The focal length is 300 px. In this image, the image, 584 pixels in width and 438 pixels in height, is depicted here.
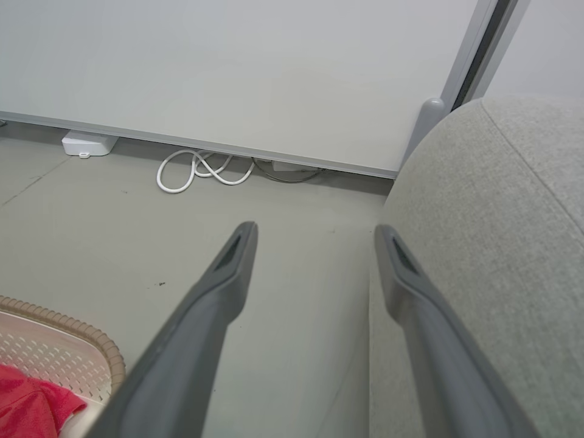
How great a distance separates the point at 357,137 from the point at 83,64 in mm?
527

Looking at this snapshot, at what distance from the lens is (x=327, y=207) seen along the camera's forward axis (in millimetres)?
635

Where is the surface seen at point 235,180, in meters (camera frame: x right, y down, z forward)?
(-0.124, -0.085, 0.672)

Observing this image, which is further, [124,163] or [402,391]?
[124,163]

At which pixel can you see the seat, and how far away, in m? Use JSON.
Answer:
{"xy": [539, 243], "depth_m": 0.125}

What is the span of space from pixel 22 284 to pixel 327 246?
0.469 meters

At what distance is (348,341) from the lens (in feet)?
1.382

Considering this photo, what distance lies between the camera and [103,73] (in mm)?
569

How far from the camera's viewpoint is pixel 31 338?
28.0 centimetres

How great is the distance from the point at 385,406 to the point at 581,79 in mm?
600

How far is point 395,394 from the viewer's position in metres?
0.200

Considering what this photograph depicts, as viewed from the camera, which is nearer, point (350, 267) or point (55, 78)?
point (350, 267)

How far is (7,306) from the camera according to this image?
261 mm

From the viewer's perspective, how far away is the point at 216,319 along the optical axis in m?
0.076

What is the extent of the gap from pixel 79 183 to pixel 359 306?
0.594 m

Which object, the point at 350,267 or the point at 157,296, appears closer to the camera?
the point at 157,296

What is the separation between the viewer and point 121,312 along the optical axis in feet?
1.411

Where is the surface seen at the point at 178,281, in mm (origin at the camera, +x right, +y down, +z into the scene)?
(-174, 96, 475)
